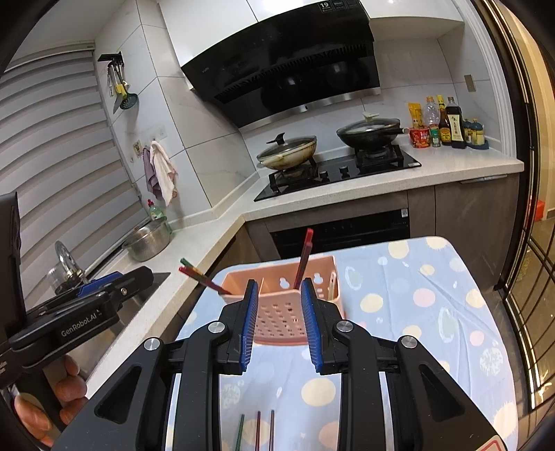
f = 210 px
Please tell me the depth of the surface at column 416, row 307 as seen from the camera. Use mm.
approx. 316 millimeters
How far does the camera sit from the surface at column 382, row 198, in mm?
approx. 714 millimeters
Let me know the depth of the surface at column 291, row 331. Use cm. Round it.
approx. 33 centimeters
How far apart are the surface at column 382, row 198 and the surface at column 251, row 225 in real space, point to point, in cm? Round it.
approx. 55 centimeters
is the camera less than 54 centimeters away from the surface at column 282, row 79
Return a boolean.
false
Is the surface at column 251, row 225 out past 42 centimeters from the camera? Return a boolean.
true
